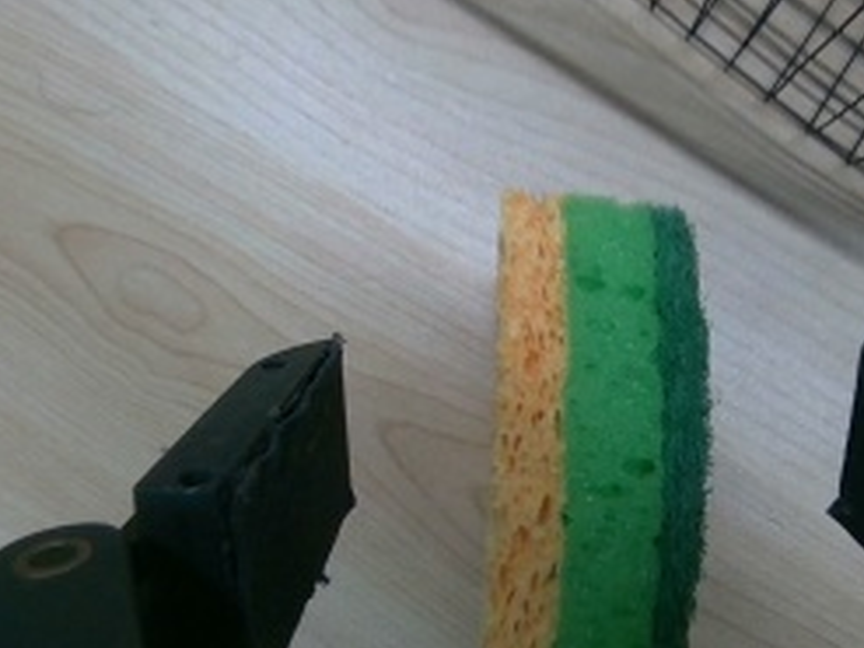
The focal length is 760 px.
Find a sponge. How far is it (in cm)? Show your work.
Pixel: (599, 380)
Edges: (497, 476), (703, 485)
Apparent size = sqrt((703 - 497)**2 + (485 - 476)**2) = 206 px
Actual size ~ 2.5 cm
Distance = focal length * actual size / apparent size = 760 * 2.5 / 206 = 9.2 cm
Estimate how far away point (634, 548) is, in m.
0.092
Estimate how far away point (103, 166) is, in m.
0.196
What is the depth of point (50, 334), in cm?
19.3
